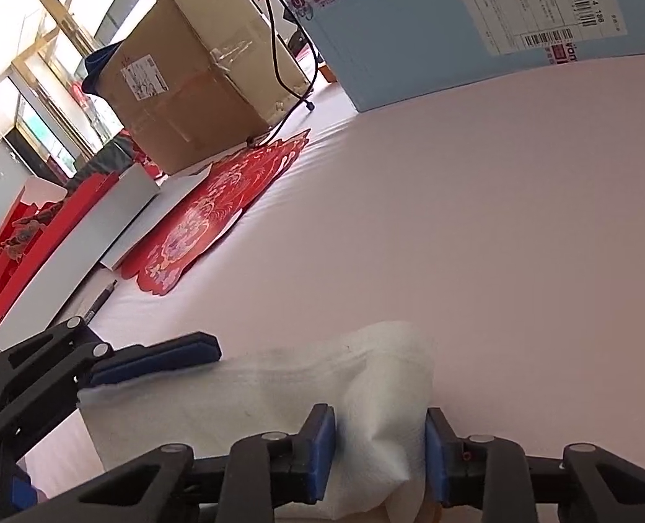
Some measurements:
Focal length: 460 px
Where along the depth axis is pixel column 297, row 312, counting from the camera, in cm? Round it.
28 cm.
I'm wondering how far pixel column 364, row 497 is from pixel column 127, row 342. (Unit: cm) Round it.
37 cm.
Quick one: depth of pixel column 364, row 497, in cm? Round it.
12 cm.
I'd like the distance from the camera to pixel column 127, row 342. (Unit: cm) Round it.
42 cm.
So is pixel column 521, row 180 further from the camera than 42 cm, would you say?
No.
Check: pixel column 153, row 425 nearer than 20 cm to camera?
Yes.
